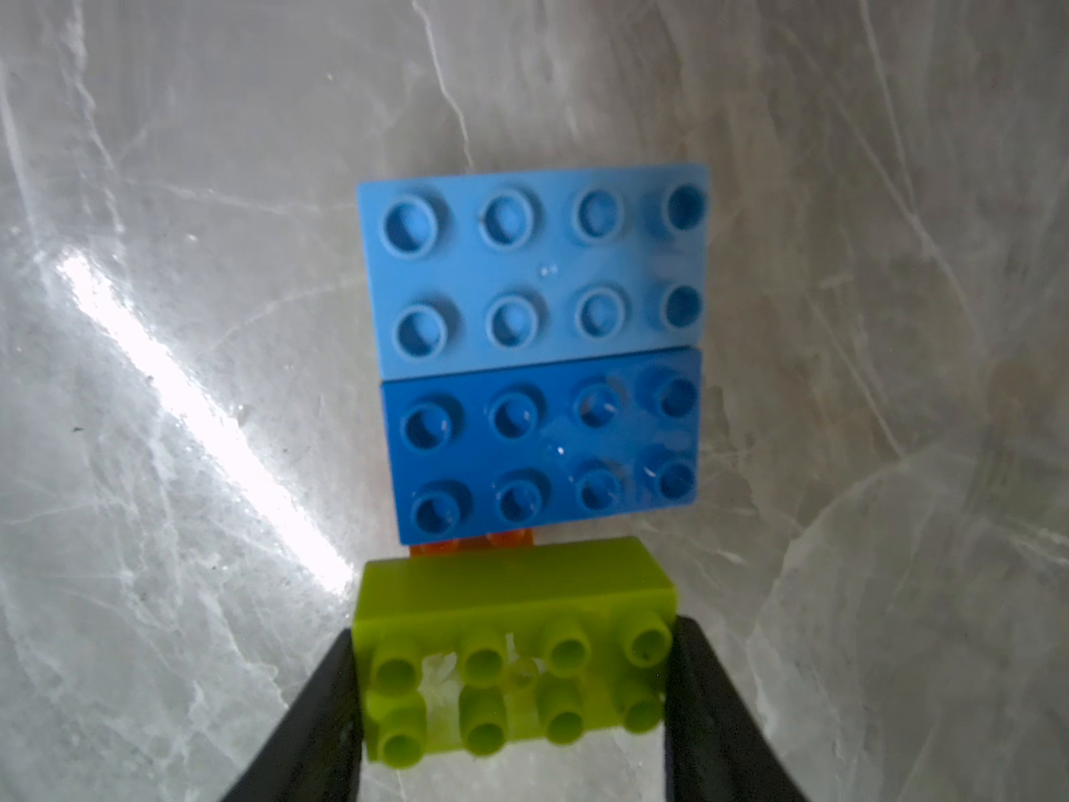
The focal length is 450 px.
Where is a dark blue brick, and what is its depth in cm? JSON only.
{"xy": [540, 444], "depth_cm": 8.7}
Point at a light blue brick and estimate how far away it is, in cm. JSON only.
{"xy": [534, 264], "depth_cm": 8.0}
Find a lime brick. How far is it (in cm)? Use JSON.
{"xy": [513, 589], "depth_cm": 8.6}
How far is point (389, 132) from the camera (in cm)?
10.7
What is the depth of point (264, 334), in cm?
11.4
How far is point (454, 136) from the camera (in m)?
0.110
